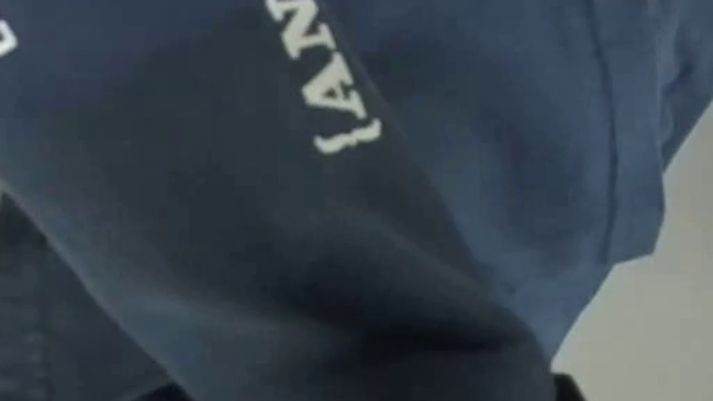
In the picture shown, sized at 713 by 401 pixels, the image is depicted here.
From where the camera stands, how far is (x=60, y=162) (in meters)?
0.18

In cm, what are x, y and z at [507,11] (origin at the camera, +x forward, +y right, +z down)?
(28.3, 4.0, -5.0)

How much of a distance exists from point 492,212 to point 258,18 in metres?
0.14

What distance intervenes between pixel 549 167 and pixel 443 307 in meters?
0.15

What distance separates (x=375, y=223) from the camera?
0.17 meters

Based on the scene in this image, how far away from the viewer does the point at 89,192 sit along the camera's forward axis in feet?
0.58

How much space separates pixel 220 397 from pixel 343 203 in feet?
0.13

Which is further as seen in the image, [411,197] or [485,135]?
[485,135]

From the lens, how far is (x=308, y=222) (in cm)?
16.9

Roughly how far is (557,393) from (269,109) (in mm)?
66

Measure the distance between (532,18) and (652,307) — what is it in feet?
0.56

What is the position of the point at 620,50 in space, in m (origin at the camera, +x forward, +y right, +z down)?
(0.297, 0.074, -0.042)

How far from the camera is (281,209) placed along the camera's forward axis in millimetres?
170

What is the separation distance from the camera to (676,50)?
1.090 ft

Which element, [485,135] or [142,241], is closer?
[142,241]

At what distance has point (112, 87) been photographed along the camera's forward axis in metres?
0.18

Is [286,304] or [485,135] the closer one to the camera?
[286,304]

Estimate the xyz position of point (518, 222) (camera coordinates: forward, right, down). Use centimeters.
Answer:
(30.8, 4.8, 0.7)

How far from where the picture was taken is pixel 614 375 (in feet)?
1.39

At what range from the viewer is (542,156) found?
30.0cm

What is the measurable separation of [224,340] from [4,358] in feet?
0.39
